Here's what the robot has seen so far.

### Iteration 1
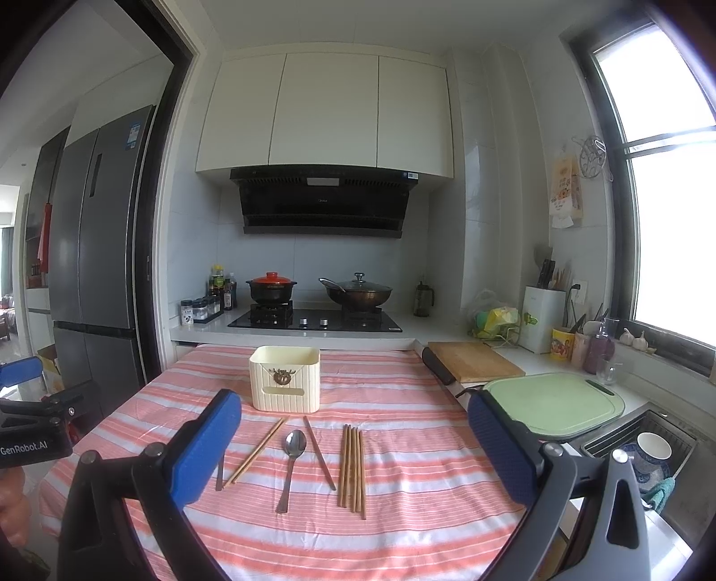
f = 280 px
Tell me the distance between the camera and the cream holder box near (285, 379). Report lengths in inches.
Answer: Approximately 23.0 inches.
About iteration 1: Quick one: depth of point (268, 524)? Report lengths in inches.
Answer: Approximately 11.1 inches.

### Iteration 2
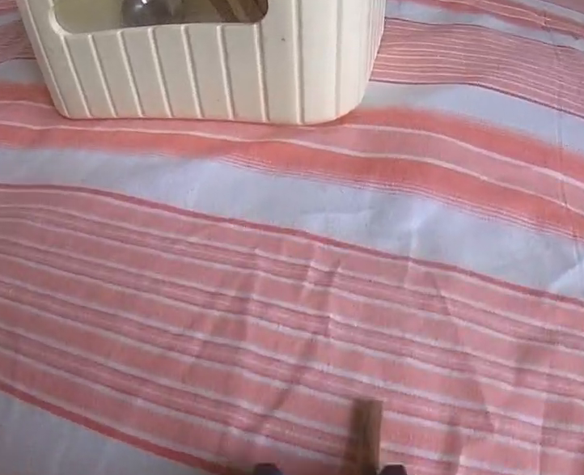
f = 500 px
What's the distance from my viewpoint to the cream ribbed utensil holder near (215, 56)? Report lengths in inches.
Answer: Approximately 7.5 inches.
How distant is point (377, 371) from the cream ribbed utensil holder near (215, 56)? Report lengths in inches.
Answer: Approximately 5.3 inches.
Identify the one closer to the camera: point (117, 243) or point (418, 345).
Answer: Point (418, 345).
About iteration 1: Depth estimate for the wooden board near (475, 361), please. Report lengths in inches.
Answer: Approximately 29.9 inches.
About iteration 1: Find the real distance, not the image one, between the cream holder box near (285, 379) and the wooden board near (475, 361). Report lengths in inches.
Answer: Approximately 21.4 inches.
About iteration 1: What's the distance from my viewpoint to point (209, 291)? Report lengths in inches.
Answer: Approximately 53.9 inches.
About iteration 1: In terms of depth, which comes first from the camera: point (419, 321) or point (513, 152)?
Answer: Point (513, 152).
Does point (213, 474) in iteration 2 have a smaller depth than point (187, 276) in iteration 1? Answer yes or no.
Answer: Yes.
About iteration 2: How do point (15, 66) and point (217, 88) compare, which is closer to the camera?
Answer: Point (217, 88).
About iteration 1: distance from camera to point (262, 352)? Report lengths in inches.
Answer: Approximately 26.5 inches.
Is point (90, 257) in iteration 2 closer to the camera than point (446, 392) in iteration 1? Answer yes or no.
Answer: Yes.
